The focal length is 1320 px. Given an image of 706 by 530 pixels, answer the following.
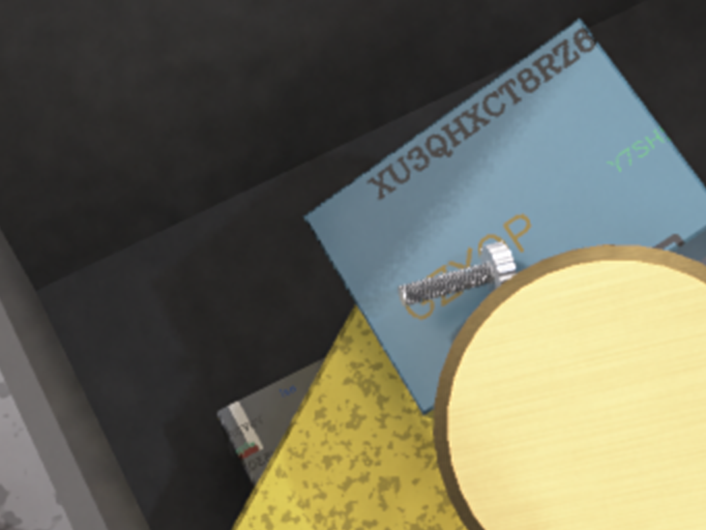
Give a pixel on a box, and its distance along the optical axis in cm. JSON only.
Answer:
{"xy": [514, 189], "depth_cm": 35.7}

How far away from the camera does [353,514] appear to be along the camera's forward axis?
0.372 metres

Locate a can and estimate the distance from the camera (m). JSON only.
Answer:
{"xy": [622, 427], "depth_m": 0.303}

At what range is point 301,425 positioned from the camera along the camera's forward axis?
0.383 metres

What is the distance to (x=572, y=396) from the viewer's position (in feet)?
1.003

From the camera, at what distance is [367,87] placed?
0.471 m

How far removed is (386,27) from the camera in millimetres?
441

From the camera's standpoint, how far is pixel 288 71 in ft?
1.422

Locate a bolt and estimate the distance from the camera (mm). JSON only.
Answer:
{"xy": [462, 278], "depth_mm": 341}
